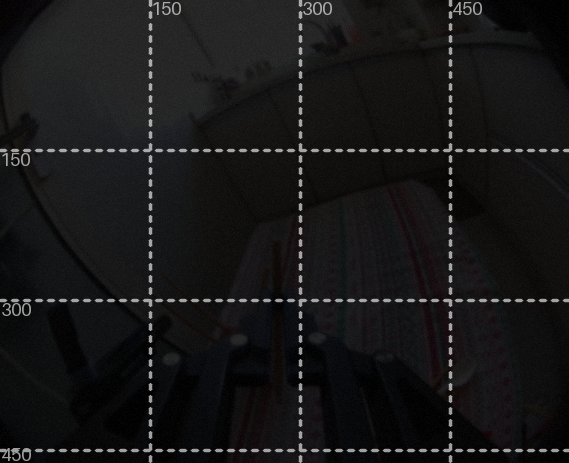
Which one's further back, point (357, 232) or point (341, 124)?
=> point (341, 124)
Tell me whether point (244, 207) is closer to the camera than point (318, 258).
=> no
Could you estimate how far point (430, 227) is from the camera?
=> about 16.6 inches
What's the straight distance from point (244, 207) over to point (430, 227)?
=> about 40.0 inches
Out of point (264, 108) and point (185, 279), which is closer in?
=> point (185, 279)
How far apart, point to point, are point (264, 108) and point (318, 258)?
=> about 30.9 inches
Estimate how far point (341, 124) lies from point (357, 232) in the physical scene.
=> about 25.7 inches
